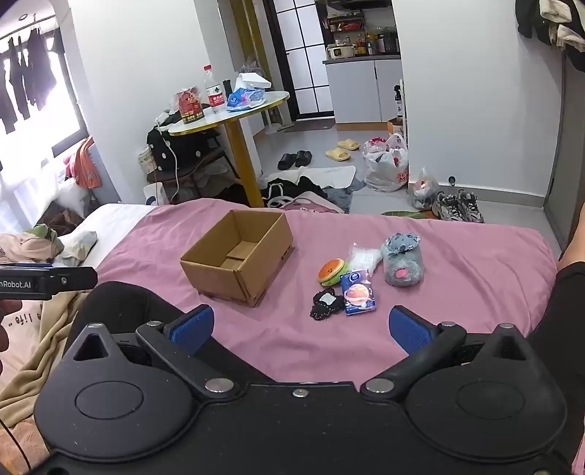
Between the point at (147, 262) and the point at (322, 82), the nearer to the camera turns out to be the point at (147, 262).
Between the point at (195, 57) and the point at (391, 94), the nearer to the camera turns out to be the point at (195, 57).
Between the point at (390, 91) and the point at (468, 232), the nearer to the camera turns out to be the point at (468, 232).
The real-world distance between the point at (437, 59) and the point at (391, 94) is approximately 4.3 ft.
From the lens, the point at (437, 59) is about 3.2 ft away.
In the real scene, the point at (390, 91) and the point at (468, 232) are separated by 7.2 ft, point to point.
